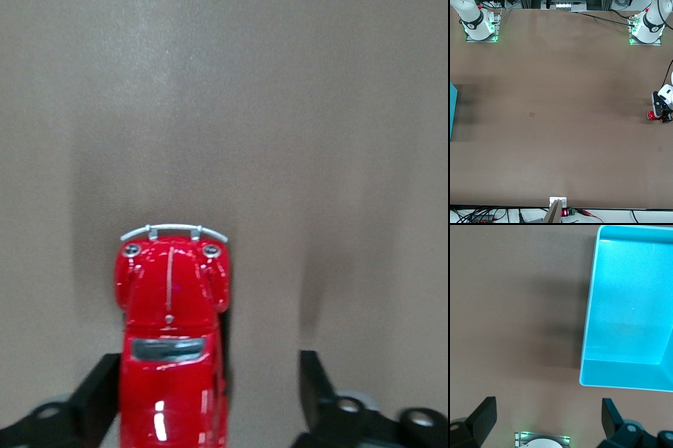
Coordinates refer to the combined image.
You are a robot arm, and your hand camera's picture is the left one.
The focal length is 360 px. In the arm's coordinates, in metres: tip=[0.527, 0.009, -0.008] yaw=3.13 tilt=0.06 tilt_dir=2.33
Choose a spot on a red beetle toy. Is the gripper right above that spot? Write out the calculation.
Red beetle toy: at (172, 336)
Going straight down, the gripper lands at: (212, 364)
Error right in the picture: about -0.013 m
Error up in the picture: about 0.026 m
Picture right, in the arm's axes = (cos(yaw), sin(yaw)) = (cos(3.13), sin(3.13)) = (-1.000, 0.012)
Picture up, in the arm's axes = (-sin(yaw), cos(yaw)) = (-0.012, -1.000)
Move = error right * picture right + error up * picture up = -0.013 * (-1.000, 0.012) + 0.026 * (-0.012, -1.000) = (0.013, -0.026) m
New position = tip + move = (0.527, 0.009) + (0.013, -0.026) = (0.540, -0.017) m
Distance to move = sqrt(0.013^2 + (-0.026)^2) = 0.029 m
Lined up (within 0.02 m)? 0.029 >= 0.02, so no
